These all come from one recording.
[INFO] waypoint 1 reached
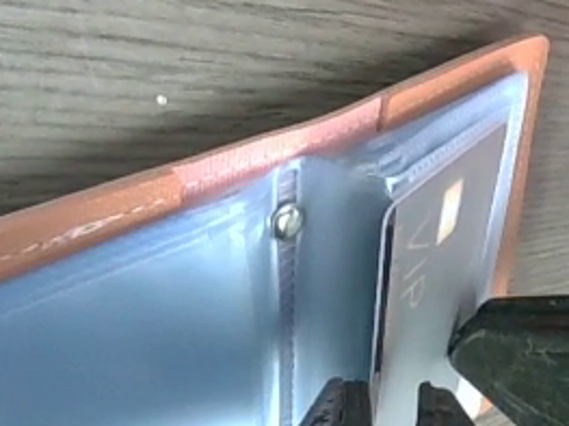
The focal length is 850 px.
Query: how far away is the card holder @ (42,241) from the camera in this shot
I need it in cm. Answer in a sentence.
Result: From the lens, the card holder @ (42,241) is about 11.7 cm away.
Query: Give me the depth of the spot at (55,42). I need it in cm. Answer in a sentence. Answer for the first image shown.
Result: The distance between the lens and the spot at (55,42) is 11.6 cm.
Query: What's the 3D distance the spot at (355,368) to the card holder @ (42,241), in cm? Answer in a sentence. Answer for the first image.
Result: The distance of the spot at (355,368) from the card holder @ (42,241) is about 5.9 cm.
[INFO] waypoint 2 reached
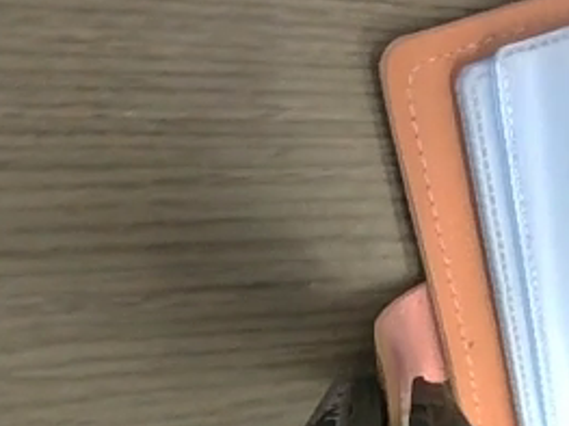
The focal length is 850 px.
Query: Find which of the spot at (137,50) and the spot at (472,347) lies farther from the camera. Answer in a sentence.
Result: Of the spot at (137,50) and the spot at (472,347), the more remote from the camera is the spot at (472,347).
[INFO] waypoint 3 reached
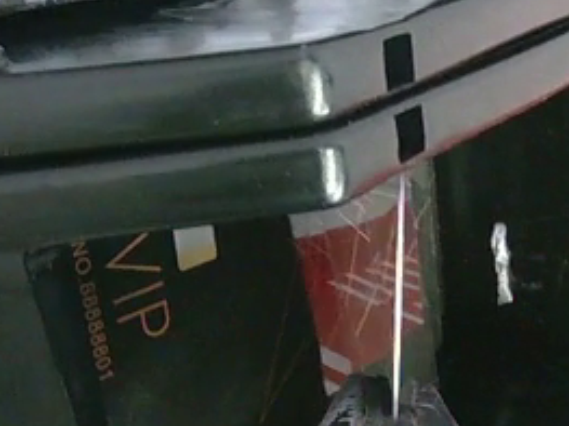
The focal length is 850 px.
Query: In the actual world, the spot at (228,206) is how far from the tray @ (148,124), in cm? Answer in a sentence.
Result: The distance from the spot at (228,206) to the tray @ (148,124) is 1.3 cm.
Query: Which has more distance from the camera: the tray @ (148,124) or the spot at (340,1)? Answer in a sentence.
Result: Ranking the spot at (340,1) and the tray @ (148,124) by depth, the farther comes out as the spot at (340,1).
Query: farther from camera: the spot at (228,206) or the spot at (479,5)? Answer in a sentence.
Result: In terms of distance to the camera, between the spot at (228,206) and the spot at (479,5) the larger belongs to the spot at (479,5).
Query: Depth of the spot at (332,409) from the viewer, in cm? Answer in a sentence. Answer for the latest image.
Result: The estimated depth of the spot at (332,409) from the camera is 12.6 cm.
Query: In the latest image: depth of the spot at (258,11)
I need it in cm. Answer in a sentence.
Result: From the look of it, the spot at (258,11) is 13.1 cm from the camera.
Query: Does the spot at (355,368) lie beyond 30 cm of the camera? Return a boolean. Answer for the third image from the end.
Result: false
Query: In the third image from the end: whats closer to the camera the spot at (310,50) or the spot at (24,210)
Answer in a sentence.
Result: Of the spot at (310,50) and the spot at (24,210), the lower depth value goes to the spot at (24,210).
